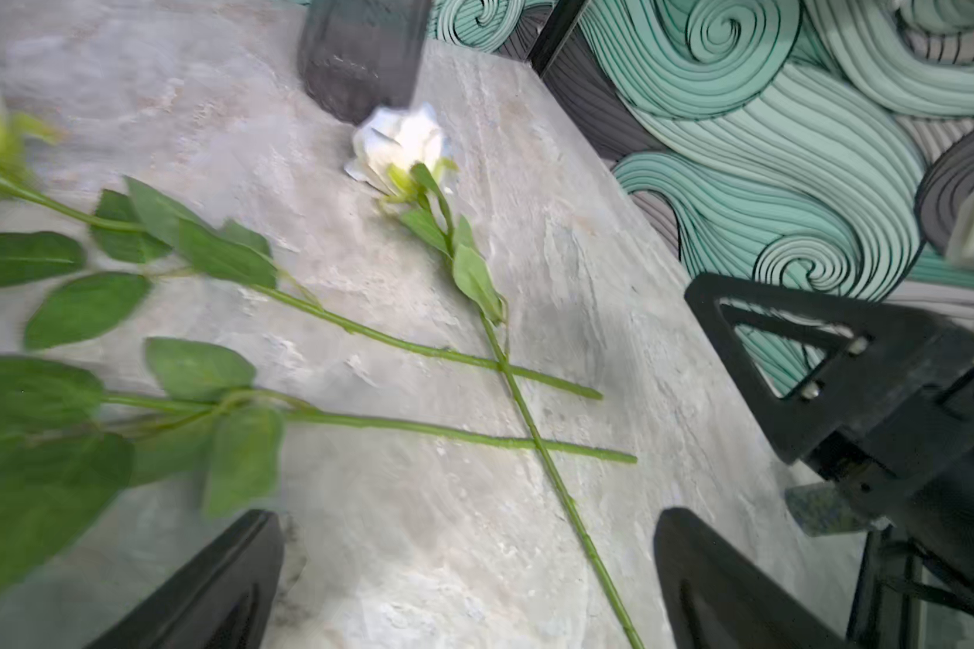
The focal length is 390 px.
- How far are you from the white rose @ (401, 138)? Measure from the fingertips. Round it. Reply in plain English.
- The white rose @ (401, 138) lies roughly 10 in from the fingertips.
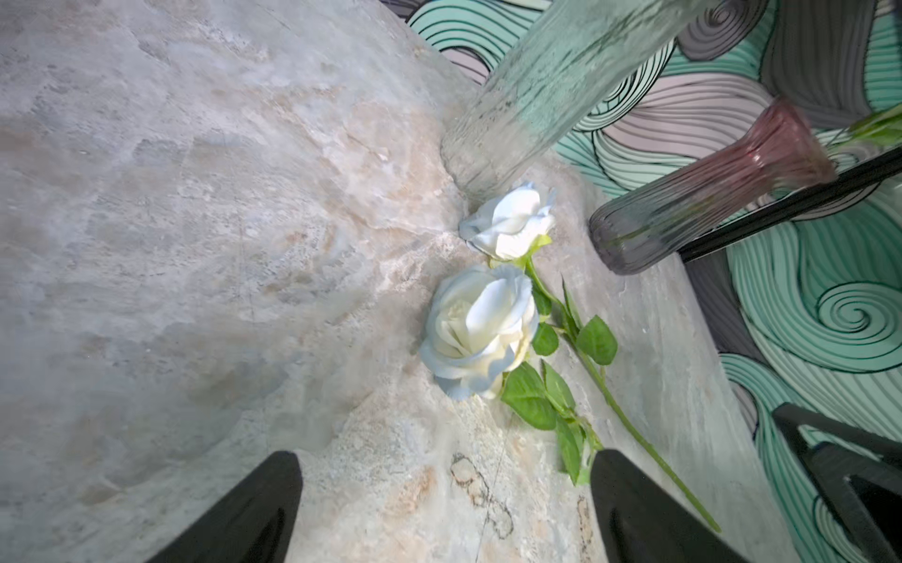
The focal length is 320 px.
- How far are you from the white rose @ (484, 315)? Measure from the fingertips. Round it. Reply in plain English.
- The white rose @ (484, 315) lies roughly 4 in from the fingertips.
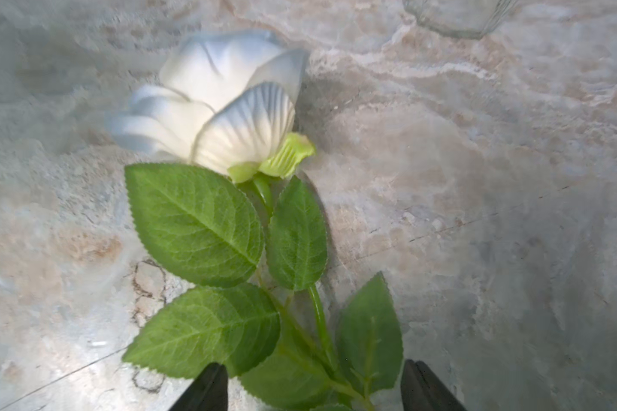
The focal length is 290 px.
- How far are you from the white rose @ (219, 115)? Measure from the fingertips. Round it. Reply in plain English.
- The white rose @ (219, 115) lies roughly 4 in from the fingertips.
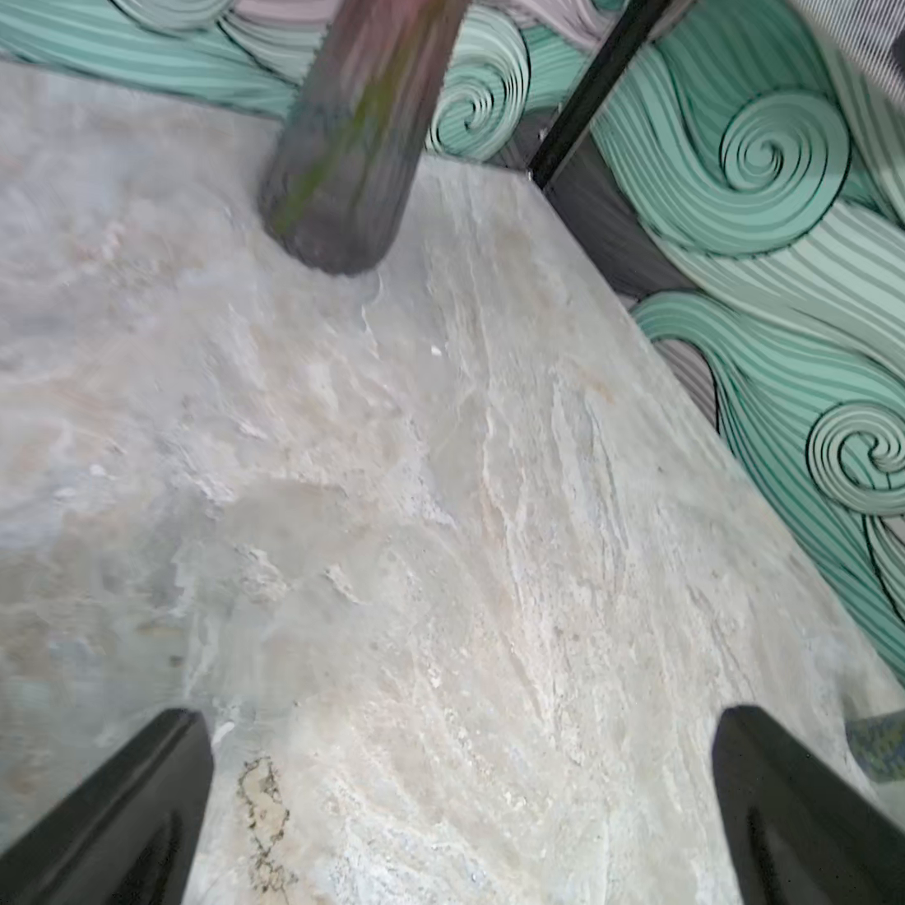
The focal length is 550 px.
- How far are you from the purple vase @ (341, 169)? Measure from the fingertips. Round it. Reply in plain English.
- The purple vase @ (341, 169) lies roughly 14 in from the fingertips.
